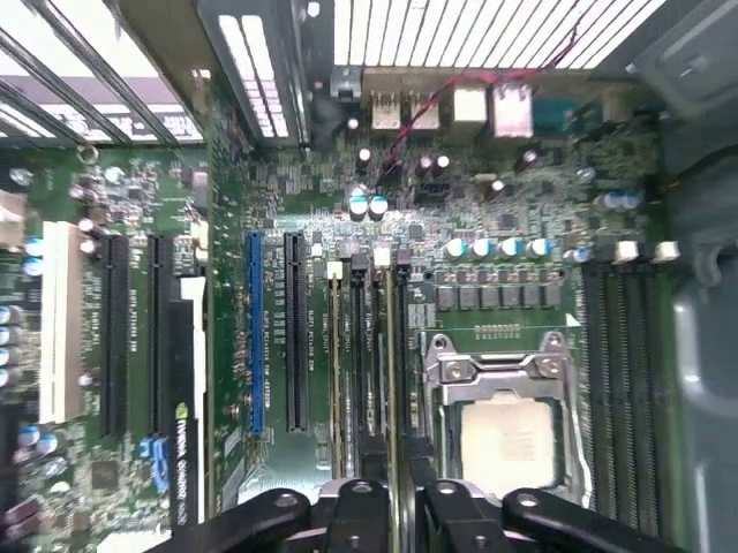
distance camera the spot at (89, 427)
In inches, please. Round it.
about 8 in
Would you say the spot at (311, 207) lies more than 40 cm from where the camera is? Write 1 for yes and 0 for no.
0
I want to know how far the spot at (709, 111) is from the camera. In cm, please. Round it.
about 17 cm
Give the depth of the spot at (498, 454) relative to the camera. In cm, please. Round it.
about 21 cm
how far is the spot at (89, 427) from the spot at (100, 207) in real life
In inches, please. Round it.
about 4 in
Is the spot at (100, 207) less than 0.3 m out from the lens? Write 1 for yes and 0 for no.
1
